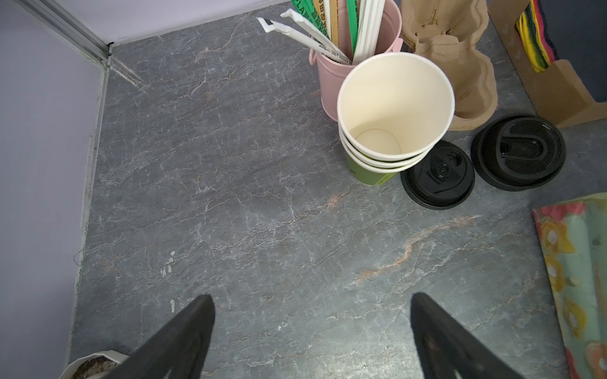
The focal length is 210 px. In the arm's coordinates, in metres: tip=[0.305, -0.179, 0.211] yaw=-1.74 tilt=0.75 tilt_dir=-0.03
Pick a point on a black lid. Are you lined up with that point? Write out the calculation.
Black lid: pixel (439, 180)
Spot straight below the gripper: (325, 269)
Gap right in the picture ≈ 0.148 m
Gap up in the picture ≈ 0.101 m
Picture right, in the arm's axes = (cos(yaw), sin(yaw)) = (cos(-1.74), sin(-1.74)) = (-0.168, -0.986)
Picture up, in the arm's axes = (-sin(yaw), cos(yaw)) = (0.986, -0.168)
Move = gap right × picture right + gap up × picture up = 0.148 × (-0.168, -0.986) + 0.101 × (0.986, -0.168) = (0.075, -0.163) m
New position = tip + move = (0.305, -0.179) + (0.075, -0.163) = (0.380, -0.342) m
Distance to move = √(0.075² + (-0.163)²) = 0.179 m
Lined up (within 0.02 m)? 0.179 ≥ 0.02, so no
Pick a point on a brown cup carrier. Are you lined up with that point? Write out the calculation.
Brown cup carrier: pixel (443, 27)
Spot straight below the gripper: (325, 269)
Gap right in the picture ≈ 0.192 m
Gap up in the picture ≈ 0.329 m
Picture right, in the arm's axes = (cos(yaw), sin(yaw)) = (cos(-1.74), sin(-1.74)) = (-0.168, -0.986)
Picture up, in the arm's axes = (-sin(yaw), cos(yaw)) = (0.986, -0.168)
Move = gap right × picture right + gap up × picture up = 0.192 × (-0.168, -0.986) + 0.329 × (0.986, -0.168) = (0.292, -0.245) m
New position = tip + move = (0.305, -0.179) + (0.292, -0.245) = (0.597, -0.424) m
Distance to move = √(0.292² + (-0.245)²) = 0.381 m
Lined up (within 0.02 m)? 0.381 ≥ 0.02, so no
